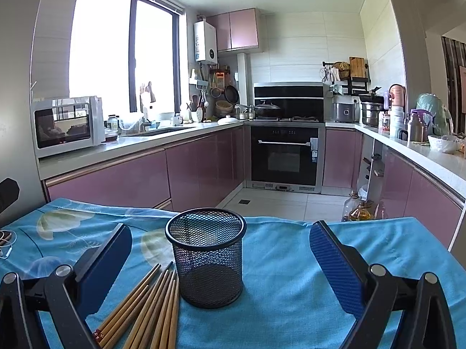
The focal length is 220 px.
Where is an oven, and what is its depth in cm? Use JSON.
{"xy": [288, 151], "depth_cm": 231.8}
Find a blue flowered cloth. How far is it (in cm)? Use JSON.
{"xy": [286, 325], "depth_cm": 18.4}
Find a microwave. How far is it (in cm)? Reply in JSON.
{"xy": [66, 124], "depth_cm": 81.4}
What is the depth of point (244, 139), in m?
2.48
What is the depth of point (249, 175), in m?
2.58
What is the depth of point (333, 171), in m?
2.15
